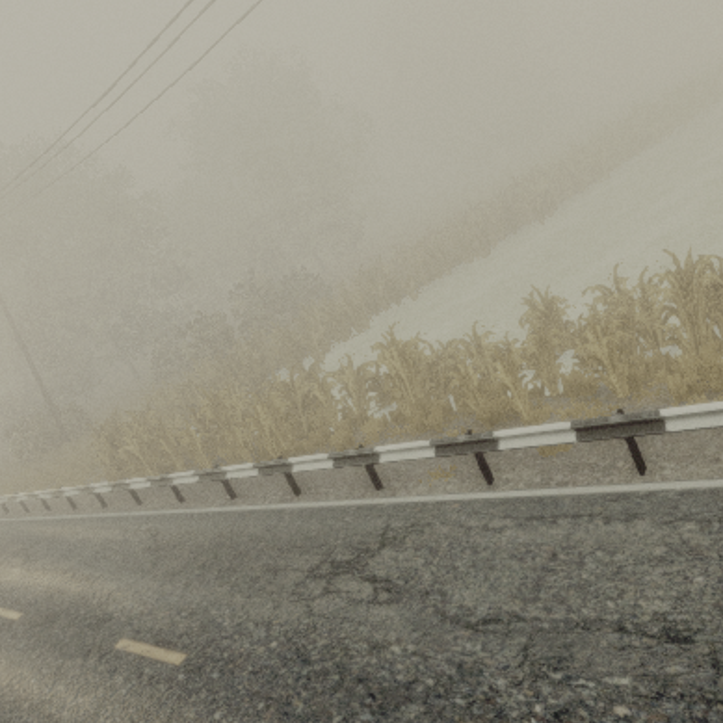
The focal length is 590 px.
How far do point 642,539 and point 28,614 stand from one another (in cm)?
1096

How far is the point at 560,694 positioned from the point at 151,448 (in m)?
14.1

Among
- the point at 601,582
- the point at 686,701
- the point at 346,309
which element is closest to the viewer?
the point at 686,701

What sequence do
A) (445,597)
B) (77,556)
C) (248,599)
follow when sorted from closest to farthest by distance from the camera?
(445,597)
(248,599)
(77,556)

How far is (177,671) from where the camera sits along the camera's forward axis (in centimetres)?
738

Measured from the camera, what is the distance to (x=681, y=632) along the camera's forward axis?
532cm

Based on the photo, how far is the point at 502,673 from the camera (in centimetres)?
555

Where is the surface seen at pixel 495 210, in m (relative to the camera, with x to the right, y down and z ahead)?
(5.74, -6.73, 28.14)

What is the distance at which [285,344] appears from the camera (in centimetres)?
2196

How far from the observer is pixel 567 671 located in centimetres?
534

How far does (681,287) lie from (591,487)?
13.6ft

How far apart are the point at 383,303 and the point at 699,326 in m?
16.1

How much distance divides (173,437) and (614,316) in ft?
34.8

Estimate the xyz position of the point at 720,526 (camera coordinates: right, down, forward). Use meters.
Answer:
(3.39, 1.61, 6.36)

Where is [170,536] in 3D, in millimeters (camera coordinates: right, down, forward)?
(-4016, 3642, 11830)

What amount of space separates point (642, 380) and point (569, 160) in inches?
884

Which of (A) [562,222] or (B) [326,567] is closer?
(B) [326,567]

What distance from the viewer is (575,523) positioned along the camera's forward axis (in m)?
7.25

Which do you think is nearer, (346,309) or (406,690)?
(406,690)

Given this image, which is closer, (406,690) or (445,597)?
(406,690)

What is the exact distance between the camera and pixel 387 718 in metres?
5.53
